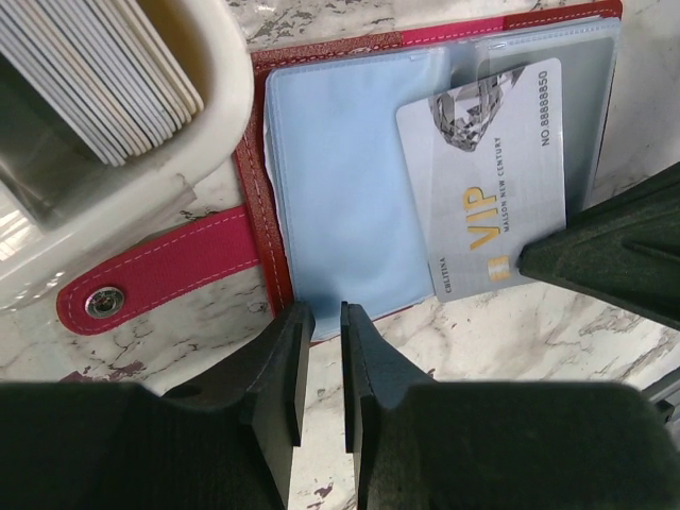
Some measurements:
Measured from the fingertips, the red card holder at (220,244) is 0.044 m away.
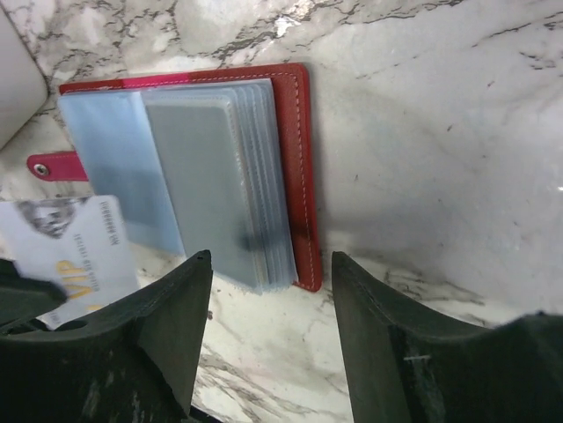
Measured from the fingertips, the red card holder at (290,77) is 0.074 m away.
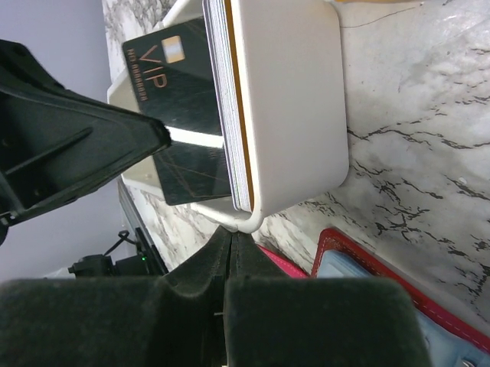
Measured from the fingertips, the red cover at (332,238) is 0.052 m away.
